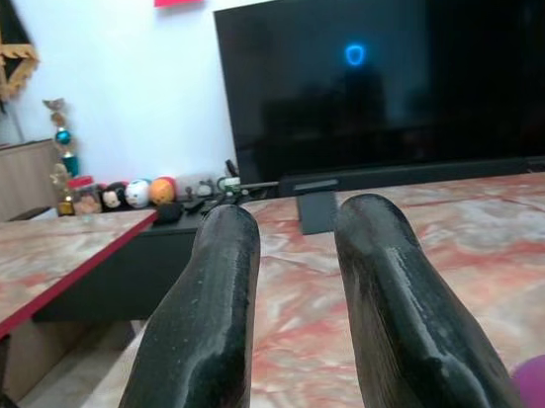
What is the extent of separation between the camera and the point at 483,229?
57.8 centimetres

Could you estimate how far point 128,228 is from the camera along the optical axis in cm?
88.1

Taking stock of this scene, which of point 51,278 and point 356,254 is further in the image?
point 51,278

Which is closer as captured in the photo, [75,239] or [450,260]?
[450,260]

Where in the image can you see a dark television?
[396,77]

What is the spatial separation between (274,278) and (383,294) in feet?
1.544

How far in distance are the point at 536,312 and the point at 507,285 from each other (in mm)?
53

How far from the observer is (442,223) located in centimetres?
62.3

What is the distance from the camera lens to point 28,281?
65.2cm

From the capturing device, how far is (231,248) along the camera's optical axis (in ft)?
0.267

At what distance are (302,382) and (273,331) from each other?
8.4cm

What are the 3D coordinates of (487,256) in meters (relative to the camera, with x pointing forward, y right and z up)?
(0.497, 0.267, -0.065)

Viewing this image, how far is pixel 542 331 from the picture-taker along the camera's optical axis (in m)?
0.350

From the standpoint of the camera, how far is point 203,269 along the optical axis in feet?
0.241

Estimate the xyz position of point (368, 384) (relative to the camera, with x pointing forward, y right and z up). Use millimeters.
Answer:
(78, 19, -36)

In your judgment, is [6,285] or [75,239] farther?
[75,239]

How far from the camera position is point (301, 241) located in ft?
2.105

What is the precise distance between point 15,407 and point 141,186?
936 mm
